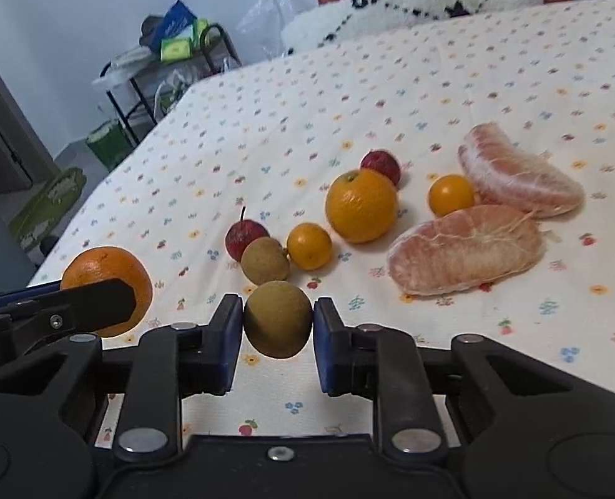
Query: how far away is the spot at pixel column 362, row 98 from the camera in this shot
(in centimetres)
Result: I'd say 37.6 centimetres.
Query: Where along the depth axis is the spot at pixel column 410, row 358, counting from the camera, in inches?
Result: The camera is 3.4 inches from the spot at pixel column 410, row 358.
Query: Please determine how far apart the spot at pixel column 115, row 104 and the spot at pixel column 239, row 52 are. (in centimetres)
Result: ~68.0 centimetres
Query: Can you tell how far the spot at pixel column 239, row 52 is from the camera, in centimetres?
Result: Its depth is about 197.7 centimetres.
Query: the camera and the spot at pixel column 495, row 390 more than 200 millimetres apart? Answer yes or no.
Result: no
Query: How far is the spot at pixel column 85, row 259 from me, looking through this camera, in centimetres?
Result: That's 18.5 centimetres.
